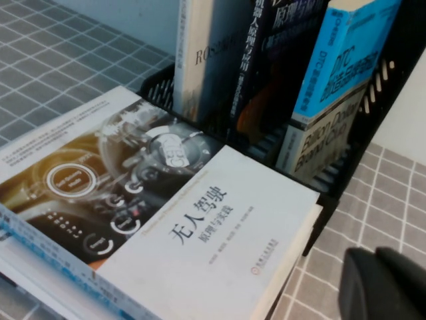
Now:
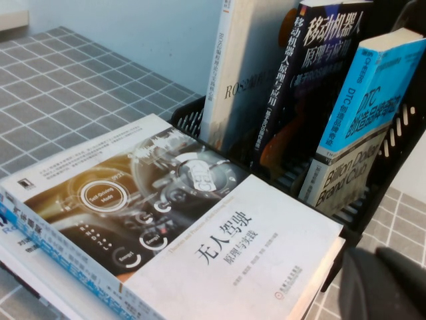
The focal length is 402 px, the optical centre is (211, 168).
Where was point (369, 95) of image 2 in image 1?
[342, 56]
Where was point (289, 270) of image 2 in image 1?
[266, 244]
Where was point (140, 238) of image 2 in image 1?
[112, 222]
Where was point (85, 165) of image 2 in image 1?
[51, 148]
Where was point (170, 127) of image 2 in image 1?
[139, 99]
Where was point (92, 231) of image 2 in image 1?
[61, 218]
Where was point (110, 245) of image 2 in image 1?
[80, 232]
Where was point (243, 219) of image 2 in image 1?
[218, 193]
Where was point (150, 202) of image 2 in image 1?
[121, 183]
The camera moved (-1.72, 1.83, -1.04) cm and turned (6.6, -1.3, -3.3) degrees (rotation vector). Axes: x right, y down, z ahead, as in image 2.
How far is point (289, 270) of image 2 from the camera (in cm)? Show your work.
Match in image 1: (266, 244)
Lens distortion: small
With the camera's turn undone = (266, 244) rotated by (-6.6, 1.3, 3.3) degrees = (271, 297)
Parallax in y = 297 - 270 = 27 px
Pixels from centre = 297 - 168 = 129 px
Depth = (focal length * move down - pixels from centre * move ahead) / parallax = (402 * 1.83 - 129 * (-1.04)) / 27 = (735.66 - (-134.16)) / 27 = 869.82 / 27 = 32.2 cm
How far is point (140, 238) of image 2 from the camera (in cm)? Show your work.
Match in image 1: (112, 222)
Lens distortion: small
With the camera's turn undone = (112, 222) rotated by (-6.6, 1.3, 3.3) degrees = (115, 264)
Parallax in y = 264 - 238 = 26 px
Pixels from centre = 264 - 168 = 96 px
Depth = (focal length * move down - pixels from centre * move ahead) / parallax = (402 * 1.83 - 96 * (-1.04)) / 26 = (735.66 - (-99.84)) / 26 = 835.5 / 26 = 32.1 cm
